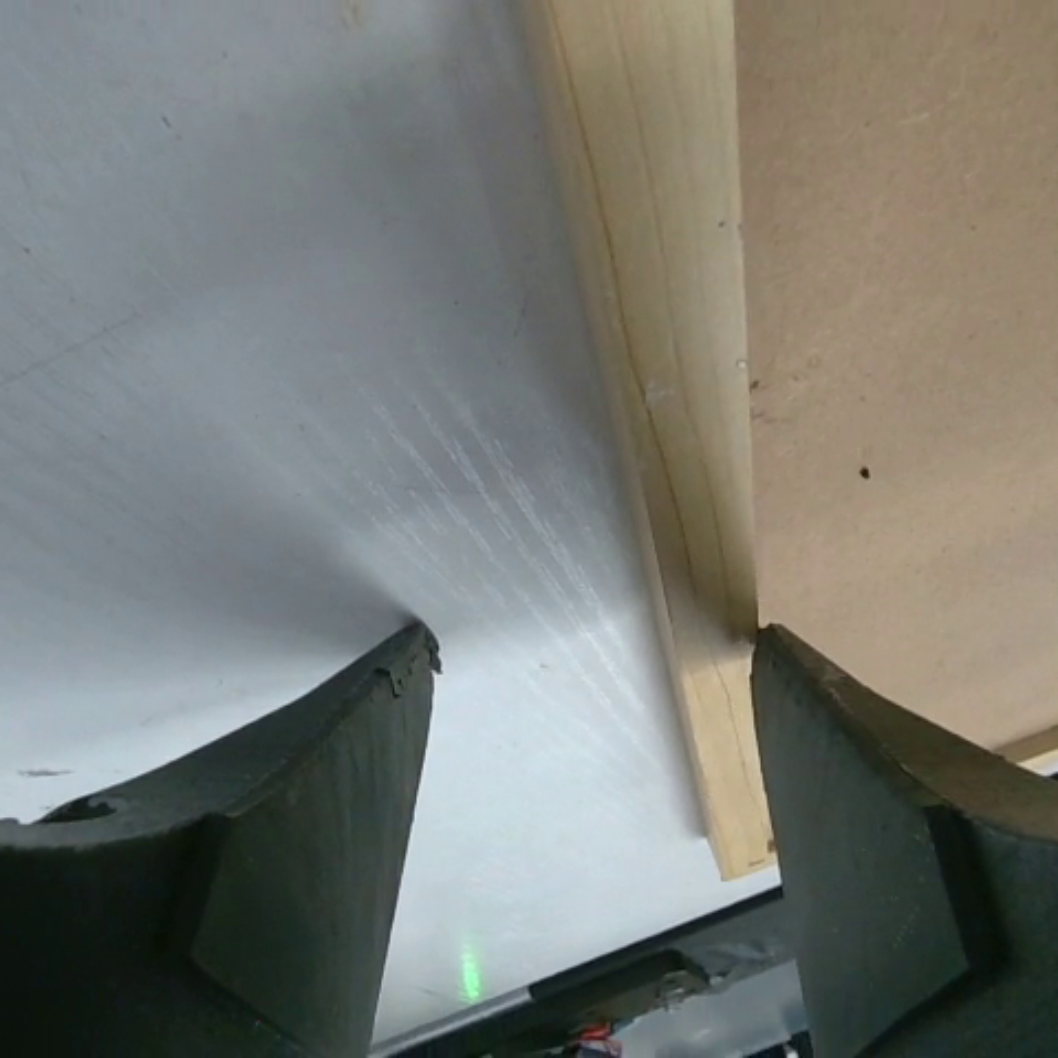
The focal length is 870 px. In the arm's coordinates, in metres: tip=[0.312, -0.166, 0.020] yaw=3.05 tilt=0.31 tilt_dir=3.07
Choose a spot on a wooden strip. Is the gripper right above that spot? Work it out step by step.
Wooden strip: at (633, 71)
Spot straight below the gripper: (575, 608)
Offset right in the picture ≈ 0.007 m
Offset up in the picture ≈ 0.092 m
Picture right, in the arm's axes = (cos(yaw), sin(yaw)) = (cos(3.05), sin(3.05)) = (-0.996, 0.091)
Picture up, in the arm's axes = (-sin(yaw), cos(yaw)) = (-0.091, -0.996)
Move = offset right × picture right + offset up × picture up = 0.007 × (-0.996, 0.091) + 0.092 × (-0.091, -0.996) = (-0.015, -0.091) m
New position = tip + move = (0.312, -0.166) + (-0.015, -0.091) = (0.297, -0.257) m
Distance to move = √((-0.015)² + (-0.091)²) = 0.092 m
Lined up (within 0.02 m)? 0.092 ≥ 0.02, so no
